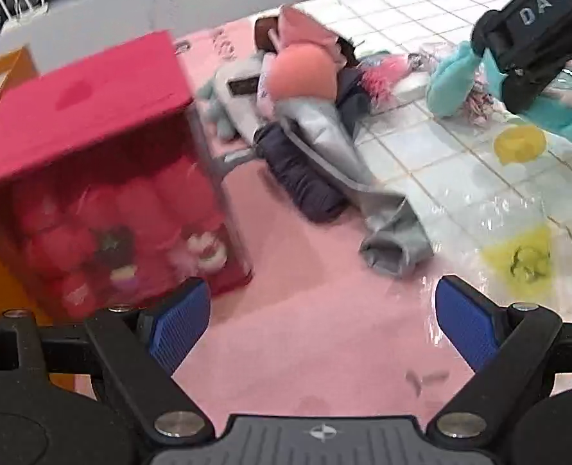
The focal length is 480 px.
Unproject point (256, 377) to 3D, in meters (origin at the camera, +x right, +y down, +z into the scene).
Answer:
(-0.015, 0.073, 0.232)

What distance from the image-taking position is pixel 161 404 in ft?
0.23

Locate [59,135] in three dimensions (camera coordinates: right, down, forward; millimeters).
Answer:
(-97, -38, 185)

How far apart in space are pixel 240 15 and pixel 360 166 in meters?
1.54

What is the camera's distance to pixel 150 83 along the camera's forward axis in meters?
0.20

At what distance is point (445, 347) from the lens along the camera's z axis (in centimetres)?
22.2

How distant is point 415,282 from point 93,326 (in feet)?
0.63

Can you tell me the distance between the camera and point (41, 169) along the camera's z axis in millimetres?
181

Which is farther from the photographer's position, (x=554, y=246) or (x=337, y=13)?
(x=337, y=13)

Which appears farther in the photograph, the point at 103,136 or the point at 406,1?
the point at 406,1

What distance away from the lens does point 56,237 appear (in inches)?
8.02

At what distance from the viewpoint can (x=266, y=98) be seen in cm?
33.4

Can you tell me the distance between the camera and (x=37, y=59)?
4.795 feet

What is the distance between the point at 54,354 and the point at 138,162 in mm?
118

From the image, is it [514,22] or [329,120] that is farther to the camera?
[329,120]

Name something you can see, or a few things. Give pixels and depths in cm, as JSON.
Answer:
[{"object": "red box", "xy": [108, 179], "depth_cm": 19.7}, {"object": "pink mat", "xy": [314, 340], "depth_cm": 24.1}]

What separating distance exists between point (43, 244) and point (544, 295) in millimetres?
249

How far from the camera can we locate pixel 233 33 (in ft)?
1.66
